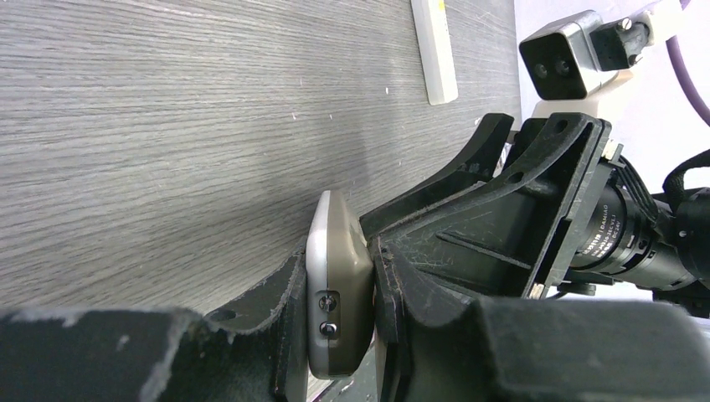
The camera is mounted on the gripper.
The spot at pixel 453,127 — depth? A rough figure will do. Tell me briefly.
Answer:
About 42 cm.
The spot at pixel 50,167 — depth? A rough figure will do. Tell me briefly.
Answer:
About 12 cm.
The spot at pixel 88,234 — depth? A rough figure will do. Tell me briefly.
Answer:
About 13 cm.
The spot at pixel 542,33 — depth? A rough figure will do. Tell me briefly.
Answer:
About 20 cm.
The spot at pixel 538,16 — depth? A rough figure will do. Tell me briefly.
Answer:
About 68 cm.
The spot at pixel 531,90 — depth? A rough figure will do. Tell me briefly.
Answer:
About 72 cm.
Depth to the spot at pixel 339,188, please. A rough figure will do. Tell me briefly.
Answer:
25 cm.
